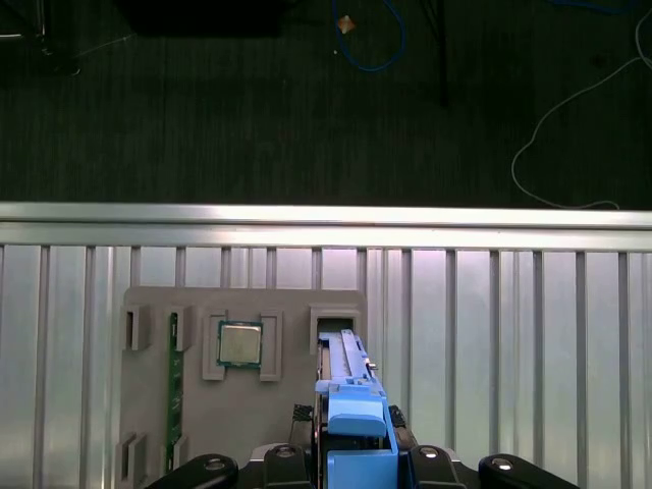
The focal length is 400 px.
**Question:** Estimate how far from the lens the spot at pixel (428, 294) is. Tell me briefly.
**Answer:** Depth: 357 millimetres.

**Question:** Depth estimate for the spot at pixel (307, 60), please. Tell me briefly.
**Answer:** 1188 millimetres, roughly.

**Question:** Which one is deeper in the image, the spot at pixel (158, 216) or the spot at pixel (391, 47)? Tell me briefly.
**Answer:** The spot at pixel (391, 47), by depth.

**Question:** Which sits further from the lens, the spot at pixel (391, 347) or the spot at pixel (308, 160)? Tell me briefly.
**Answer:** The spot at pixel (308, 160).

